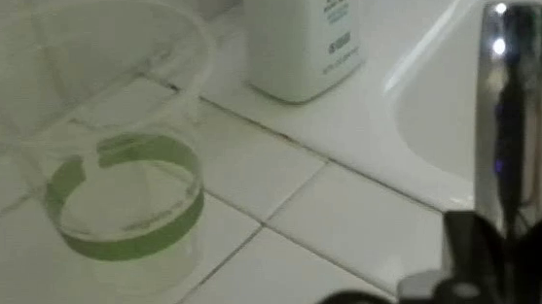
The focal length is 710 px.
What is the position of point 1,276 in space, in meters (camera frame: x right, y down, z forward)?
(-0.123, 0.058, 0.351)

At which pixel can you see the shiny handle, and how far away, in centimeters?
(511, 101), 15.7 centimeters

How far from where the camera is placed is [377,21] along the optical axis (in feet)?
1.61

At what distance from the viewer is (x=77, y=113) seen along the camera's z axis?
42.9 cm

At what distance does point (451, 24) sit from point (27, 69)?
0.30 m

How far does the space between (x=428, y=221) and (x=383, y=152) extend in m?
0.06

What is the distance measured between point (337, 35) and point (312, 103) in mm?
43

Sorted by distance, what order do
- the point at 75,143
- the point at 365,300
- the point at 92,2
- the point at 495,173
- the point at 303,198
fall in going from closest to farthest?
1. the point at 365,300
2. the point at 495,173
3. the point at 75,143
4. the point at 92,2
5. the point at 303,198

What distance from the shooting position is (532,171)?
0.16 meters

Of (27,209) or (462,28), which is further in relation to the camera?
(462,28)

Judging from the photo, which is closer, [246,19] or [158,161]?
[158,161]

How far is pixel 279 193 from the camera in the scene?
376mm

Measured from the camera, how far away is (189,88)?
26.7 centimetres

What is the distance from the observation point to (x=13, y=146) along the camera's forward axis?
0.26 meters

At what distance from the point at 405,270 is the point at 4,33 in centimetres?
19.4

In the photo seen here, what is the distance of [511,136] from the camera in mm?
157

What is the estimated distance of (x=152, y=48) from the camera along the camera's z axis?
31.5 cm

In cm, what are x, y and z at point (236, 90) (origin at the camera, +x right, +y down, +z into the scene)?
(-1.9, -3.7, 44.0)
